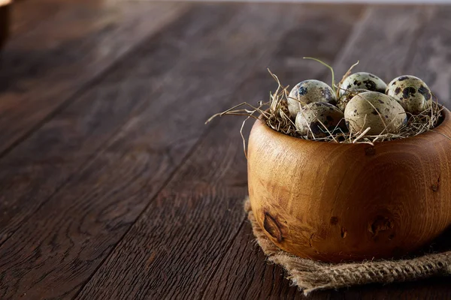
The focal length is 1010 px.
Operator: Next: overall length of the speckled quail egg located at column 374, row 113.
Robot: ~1.2 inches
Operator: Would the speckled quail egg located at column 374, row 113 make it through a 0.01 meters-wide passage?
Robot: no
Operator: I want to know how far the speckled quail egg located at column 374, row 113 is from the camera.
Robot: ~19.6 inches
